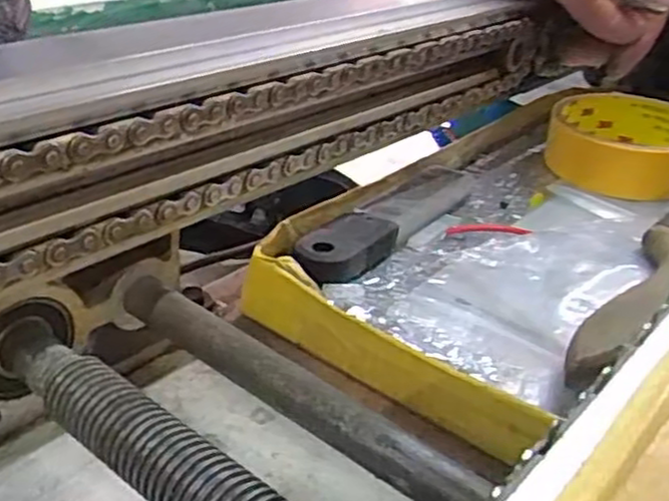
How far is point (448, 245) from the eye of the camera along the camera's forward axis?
347mm

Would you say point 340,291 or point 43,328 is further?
point 340,291

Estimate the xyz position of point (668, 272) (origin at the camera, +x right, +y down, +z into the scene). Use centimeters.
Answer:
(12.9, 0.8, 29.8)

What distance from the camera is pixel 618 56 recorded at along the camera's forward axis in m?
0.404

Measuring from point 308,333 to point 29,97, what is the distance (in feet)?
0.402

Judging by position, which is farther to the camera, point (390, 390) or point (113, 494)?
point (390, 390)

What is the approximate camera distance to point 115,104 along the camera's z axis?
0.711 feet

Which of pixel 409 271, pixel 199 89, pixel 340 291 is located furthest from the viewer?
pixel 409 271

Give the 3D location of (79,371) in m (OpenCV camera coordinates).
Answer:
(-0.072, 0.034, 0.215)

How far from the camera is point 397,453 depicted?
0.656 ft

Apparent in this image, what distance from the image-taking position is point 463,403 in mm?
236

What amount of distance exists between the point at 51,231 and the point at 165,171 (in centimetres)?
4.1

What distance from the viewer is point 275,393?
0.737 ft

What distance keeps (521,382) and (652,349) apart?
0.140 m

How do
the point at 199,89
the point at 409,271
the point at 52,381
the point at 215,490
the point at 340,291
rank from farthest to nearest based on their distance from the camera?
the point at 409,271
the point at 340,291
the point at 199,89
the point at 52,381
the point at 215,490

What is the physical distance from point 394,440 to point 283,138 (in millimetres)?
120

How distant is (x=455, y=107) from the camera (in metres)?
0.361

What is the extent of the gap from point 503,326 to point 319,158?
94mm

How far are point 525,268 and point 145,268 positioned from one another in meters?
0.148

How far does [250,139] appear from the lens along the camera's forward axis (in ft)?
0.852

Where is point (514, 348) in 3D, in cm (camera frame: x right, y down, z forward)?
(6.4, 3.5, 27.5)

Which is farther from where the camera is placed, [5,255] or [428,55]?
[428,55]

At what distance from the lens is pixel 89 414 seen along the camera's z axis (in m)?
0.205
